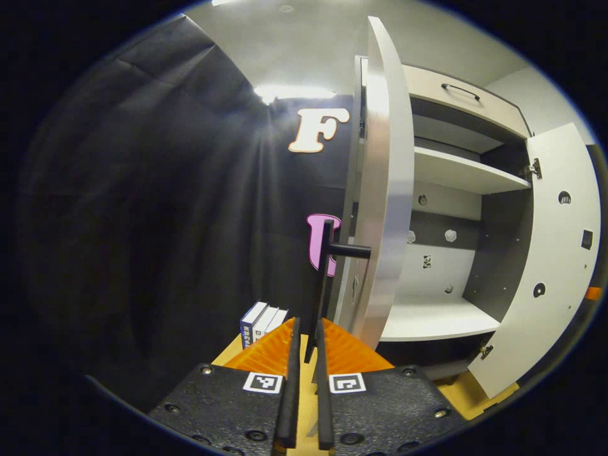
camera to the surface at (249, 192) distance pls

Close to 31.6 cm.

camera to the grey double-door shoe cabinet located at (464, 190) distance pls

Close to 16.0 cm.

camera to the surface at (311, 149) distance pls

Close to 31.2 cm.

